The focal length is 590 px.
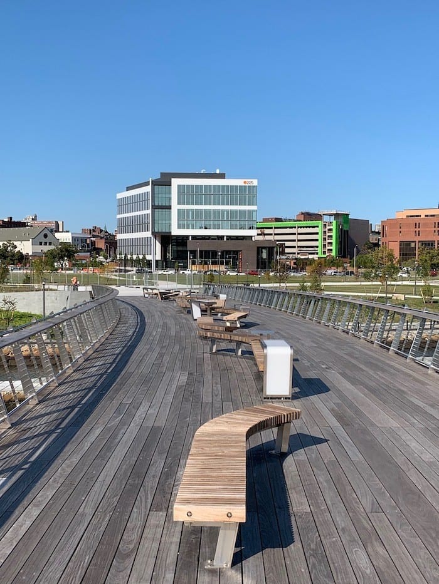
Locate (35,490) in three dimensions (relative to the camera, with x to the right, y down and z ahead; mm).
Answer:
(-1402, 1514, 4461)

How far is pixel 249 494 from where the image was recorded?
14.7ft

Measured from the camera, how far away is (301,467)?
5.05 meters

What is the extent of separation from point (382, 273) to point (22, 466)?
4147 cm

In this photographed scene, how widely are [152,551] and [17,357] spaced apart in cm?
381

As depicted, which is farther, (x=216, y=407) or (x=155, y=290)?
(x=155, y=290)

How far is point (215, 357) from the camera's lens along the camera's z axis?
36.4 feet

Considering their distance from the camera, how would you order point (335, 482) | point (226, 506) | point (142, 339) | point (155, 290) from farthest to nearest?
1. point (155, 290)
2. point (142, 339)
3. point (335, 482)
4. point (226, 506)

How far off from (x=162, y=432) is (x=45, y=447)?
116 centimetres

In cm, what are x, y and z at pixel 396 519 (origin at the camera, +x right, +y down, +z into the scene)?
(122, 157, 403)

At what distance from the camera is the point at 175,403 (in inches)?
287

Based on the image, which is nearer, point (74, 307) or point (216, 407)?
point (216, 407)

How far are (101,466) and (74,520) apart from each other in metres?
1.05

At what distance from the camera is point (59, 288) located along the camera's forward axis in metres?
45.2

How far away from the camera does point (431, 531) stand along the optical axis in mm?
3871

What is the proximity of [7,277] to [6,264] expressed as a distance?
4.13 ft

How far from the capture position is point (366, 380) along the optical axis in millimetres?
8938

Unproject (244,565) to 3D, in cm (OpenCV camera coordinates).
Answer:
(15, 159, 339)

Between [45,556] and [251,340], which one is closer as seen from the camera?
[45,556]

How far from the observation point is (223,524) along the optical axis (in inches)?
128

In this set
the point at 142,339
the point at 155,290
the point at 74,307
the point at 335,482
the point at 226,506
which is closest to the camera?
the point at 226,506

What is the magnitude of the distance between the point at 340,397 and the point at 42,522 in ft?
15.6

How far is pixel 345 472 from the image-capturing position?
494 cm
